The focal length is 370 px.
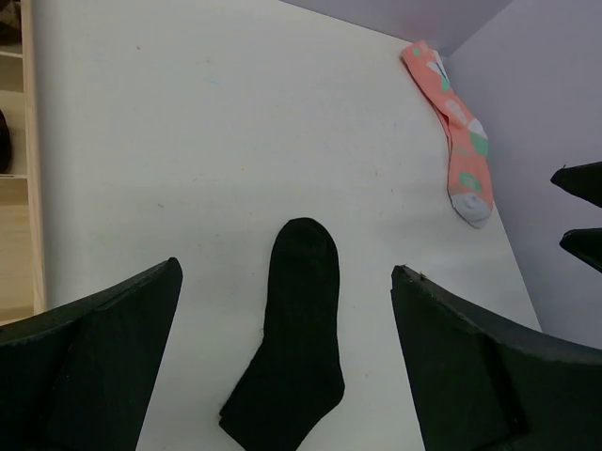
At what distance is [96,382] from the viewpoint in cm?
8.9

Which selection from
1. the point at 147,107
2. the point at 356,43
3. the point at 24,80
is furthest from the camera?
the point at 356,43

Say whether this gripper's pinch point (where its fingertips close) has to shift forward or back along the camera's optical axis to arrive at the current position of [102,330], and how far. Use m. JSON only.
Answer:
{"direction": "back", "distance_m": 0.057}

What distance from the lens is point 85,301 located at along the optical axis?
0.099 m

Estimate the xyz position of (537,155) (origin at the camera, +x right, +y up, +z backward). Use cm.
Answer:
(43.1, 13.1, -66.0)

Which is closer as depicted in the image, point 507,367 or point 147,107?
point 507,367

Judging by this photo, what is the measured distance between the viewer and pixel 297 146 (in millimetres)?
490

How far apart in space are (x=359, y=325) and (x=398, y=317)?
1.048 feet

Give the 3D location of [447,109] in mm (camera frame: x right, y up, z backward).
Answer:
(276, 222, -685)

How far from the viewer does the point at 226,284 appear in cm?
38.0

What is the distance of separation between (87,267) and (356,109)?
17.07 inches

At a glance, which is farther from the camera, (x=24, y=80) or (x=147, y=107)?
(x=147, y=107)

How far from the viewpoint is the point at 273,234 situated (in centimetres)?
42.7

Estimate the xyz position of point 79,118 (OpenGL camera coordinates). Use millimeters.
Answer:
(-218, 108, -360)

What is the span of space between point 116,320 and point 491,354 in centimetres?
9.1

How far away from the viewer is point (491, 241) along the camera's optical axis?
644mm

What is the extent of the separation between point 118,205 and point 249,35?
0.314 m

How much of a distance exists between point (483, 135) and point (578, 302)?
337 millimetres

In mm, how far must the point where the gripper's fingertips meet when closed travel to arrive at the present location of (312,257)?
281

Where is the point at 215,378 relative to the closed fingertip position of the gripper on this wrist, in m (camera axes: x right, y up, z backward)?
(-0.073, -0.124, -0.196)

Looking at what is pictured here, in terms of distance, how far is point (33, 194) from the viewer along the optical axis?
276 millimetres

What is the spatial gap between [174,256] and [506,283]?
54.9 centimetres

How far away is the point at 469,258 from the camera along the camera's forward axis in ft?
1.954

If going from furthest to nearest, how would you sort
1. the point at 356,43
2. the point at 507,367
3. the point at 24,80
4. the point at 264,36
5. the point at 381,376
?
1. the point at 356,43
2. the point at 264,36
3. the point at 381,376
4. the point at 24,80
5. the point at 507,367

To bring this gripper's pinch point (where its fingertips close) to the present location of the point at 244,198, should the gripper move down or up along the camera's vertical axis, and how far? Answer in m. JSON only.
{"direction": "up", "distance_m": 0.051}

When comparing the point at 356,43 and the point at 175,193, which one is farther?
the point at 356,43

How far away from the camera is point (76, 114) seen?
0.360 metres
